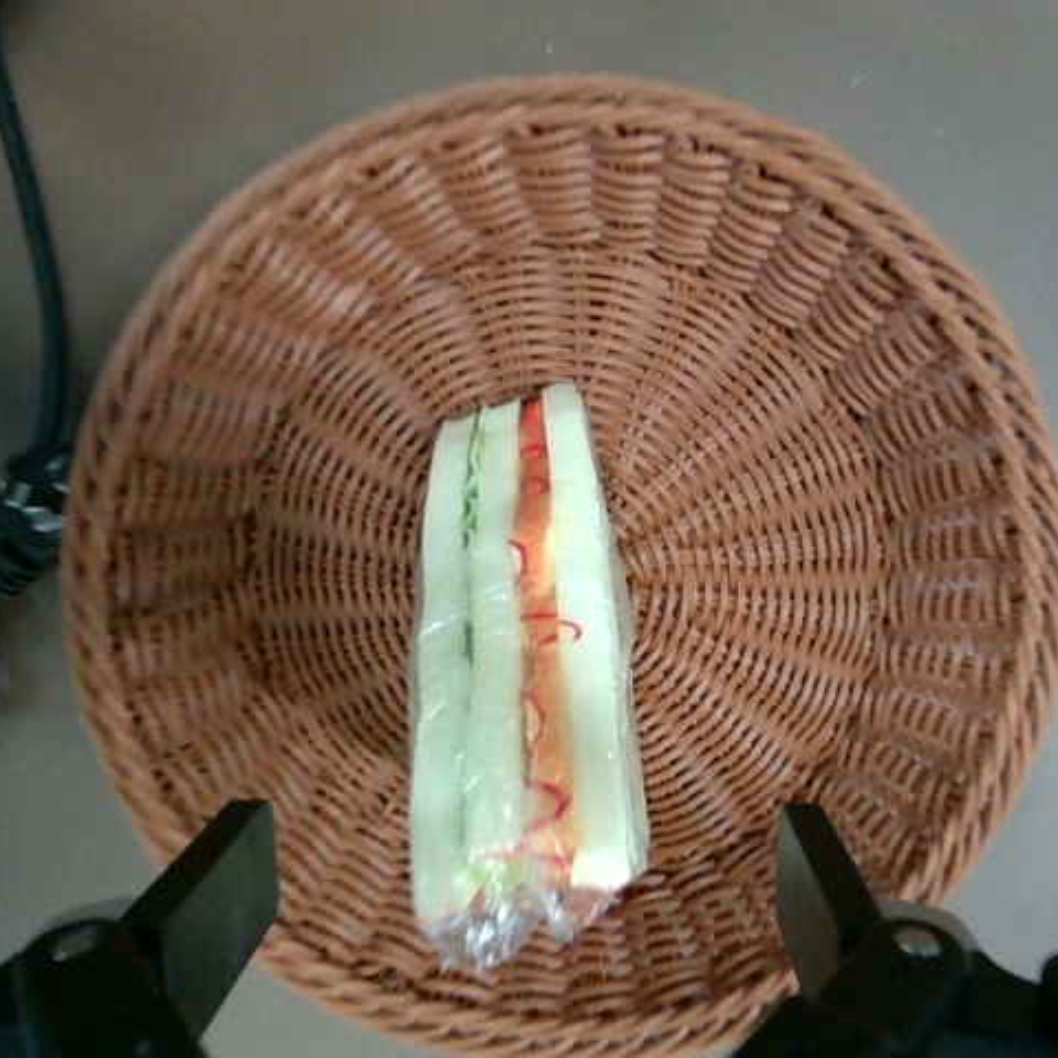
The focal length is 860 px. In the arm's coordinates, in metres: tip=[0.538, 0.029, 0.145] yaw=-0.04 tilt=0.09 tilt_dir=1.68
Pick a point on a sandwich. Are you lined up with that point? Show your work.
Sandwich: at (519, 706)
Spot straight below the gripper: (543, 764)
Offset right in the picture ≈ -0.006 m
Offset up in the picture ≈ 0.010 m
Picture right, in the arm's axes = (cos(yaw), sin(yaw)) = (cos(-0.04), sin(-0.04)) = (0.999, -0.040)
Picture up, in the arm's axes = (-sin(yaw), cos(yaw)) = (0.040, 0.999)
Move = offset right × picture right + offset up × picture up = -0.006 × (0.999, -0.040) + 0.010 × (0.040, 0.999) = (-0.006, 0.010) m
New position = tip + move = (0.538, 0.029) + (-0.006, 0.010) = (0.532, 0.039) m
Length of the move = √((-0.006)² + 0.010²) = 0.012 m
Lined up (within 0.02 m)? 0.012 < 0.02, so yes
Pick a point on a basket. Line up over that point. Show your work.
Basket: at (836, 439)
Spot straight below the gripper: (543, 764)
Offset right in the picture ≈ 0.091 m
Offset up in the picture ≈ 0.075 m
Picture right, in the arm's axes = (cos(yaw), sin(yaw)) = (cos(-0.04), sin(-0.04)) = (0.999, -0.040)
Picture up, in the arm's axes = (-sin(yaw), cos(yaw)) = (0.040, 0.999)
Move = offset right × picture right + offset up × picture up = 0.091 × (0.999, -0.040) + 0.075 × (0.040, 0.999) = (0.094, 0.071) m
New position = tip + move = (0.538, 0.029) + (0.094, 0.071) = (0.632, 0.100) m
Length of the move = √(0.094² + 0.071²) = 0.118 m
Lined up to begin with (within 0.02 m)? 0.118 ≥ 0.02, so no
